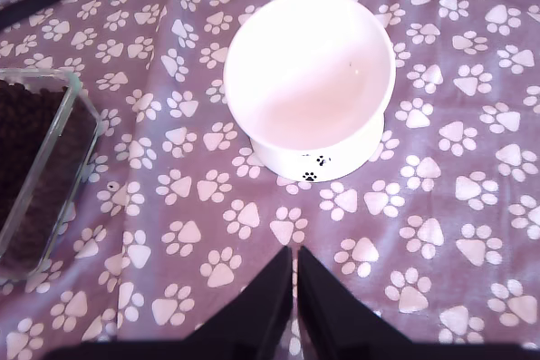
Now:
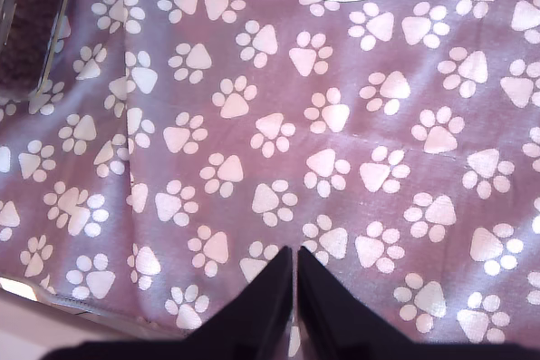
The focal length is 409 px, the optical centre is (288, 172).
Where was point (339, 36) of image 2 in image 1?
[312, 210]
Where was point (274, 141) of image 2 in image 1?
hidden
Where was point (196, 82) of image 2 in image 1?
[186, 254]
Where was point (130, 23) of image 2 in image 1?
[130, 207]
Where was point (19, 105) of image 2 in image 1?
[16, 284]
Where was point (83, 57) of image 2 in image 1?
[84, 237]
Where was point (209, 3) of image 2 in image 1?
[201, 187]
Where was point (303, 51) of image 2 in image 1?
[282, 223]
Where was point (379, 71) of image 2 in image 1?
[349, 237]
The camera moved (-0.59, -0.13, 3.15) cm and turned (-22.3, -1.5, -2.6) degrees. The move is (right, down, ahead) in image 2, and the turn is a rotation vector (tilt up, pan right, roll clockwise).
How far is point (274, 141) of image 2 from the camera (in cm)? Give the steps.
Match in image 1: hidden, so can't triangulate
Depth by eye ≈ 29.1 cm
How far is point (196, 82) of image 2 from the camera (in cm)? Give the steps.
Match in image 1: (186, 254)
Lens distortion: small
With the camera's turn undone = (186, 254) rotated by (22.3, 1.5, 2.6) degrees = (197, 88)
Shift in y = 88 - 82 = 6 px, too small to triangulate
Depth by eye ≈ 30.5 cm
